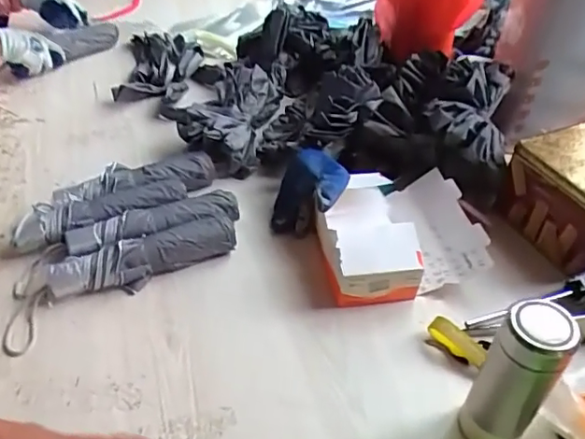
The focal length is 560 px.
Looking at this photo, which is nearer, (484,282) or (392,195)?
(484,282)

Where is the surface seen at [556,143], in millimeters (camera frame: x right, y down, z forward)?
(391, -113, 827)

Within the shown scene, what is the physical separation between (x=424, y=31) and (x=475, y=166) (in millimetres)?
471

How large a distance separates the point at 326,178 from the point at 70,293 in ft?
1.25

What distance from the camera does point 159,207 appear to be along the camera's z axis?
32.49 inches

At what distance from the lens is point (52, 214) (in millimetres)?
793

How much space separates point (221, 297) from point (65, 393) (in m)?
0.23

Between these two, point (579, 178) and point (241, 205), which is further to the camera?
point (241, 205)

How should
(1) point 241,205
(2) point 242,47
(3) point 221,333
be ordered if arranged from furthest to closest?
(2) point 242,47, (1) point 241,205, (3) point 221,333

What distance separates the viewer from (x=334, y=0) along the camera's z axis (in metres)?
1.50

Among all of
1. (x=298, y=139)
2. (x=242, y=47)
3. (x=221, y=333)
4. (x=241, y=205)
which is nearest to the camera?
(x=221, y=333)

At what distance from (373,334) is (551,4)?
65.4cm

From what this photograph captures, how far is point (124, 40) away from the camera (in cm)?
135.9

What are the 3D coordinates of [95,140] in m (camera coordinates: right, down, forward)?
(-0.372, -0.149, 1.055)

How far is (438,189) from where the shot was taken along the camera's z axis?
0.86m

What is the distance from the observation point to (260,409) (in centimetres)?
62.8

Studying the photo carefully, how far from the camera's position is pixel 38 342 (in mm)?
670

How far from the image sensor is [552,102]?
940 millimetres

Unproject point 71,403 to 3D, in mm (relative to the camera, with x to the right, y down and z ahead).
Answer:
(-246, 206, 622)

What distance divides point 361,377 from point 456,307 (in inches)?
6.58

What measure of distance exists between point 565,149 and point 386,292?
35.4 centimetres

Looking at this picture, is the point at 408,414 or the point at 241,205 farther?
the point at 241,205

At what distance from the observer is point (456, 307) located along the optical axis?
0.73 metres
